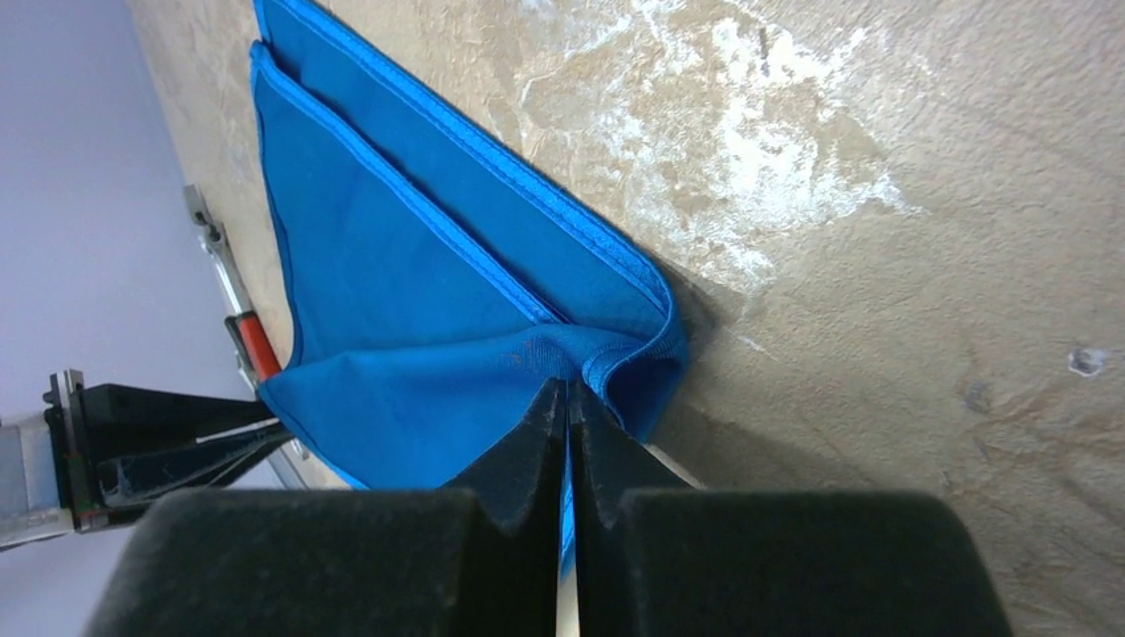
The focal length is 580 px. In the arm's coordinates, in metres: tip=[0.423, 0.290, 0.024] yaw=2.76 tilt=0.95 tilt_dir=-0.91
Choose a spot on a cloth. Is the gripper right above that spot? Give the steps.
Cloth: pixel (470, 291)
Where the gripper would land: (584, 379)
Gap right in the picture ≈ -0.051 m
Gap up in the picture ≈ 0.009 m
Picture right, in the arm's axes = (cos(yaw), sin(yaw)) = (cos(2.76), sin(2.76)) = (-0.928, 0.372)
Picture up, in the arm's axes = (-sin(yaw), cos(yaw)) = (-0.372, -0.928)
Move = gap right × picture right + gap up × picture up = -0.051 × (-0.928, 0.372) + 0.009 × (-0.372, -0.928) = (0.044, -0.027) m
Target = tip + move = (0.423, 0.290) + (0.044, -0.027) = (0.467, 0.263) m
Length of the move = √(0.044² + (-0.027)²) = 0.052 m
Lined up (within 0.02 m)? 0.052 ≥ 0.02, so no
